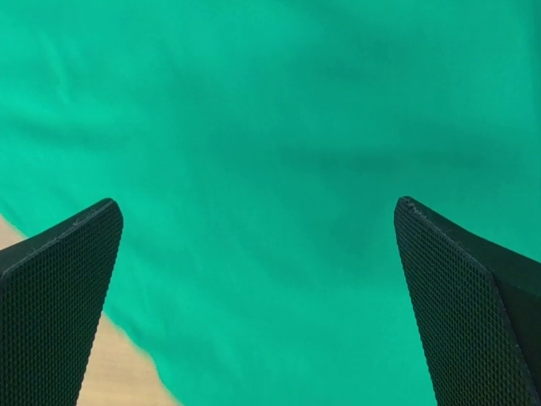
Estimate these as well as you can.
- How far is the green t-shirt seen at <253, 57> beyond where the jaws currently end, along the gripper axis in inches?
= 4.9
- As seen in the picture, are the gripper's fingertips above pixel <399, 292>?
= yes
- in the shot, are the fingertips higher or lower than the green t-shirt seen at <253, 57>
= lower
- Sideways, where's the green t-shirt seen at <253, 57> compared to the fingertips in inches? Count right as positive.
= -0.2
